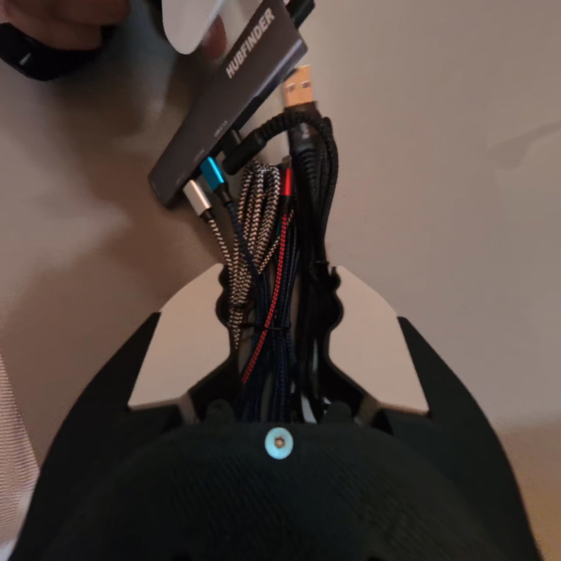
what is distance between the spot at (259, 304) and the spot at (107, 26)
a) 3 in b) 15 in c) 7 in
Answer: c)
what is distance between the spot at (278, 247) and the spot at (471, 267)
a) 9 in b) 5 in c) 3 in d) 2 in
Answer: b)
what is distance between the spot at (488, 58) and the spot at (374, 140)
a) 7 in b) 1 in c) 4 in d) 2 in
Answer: c)
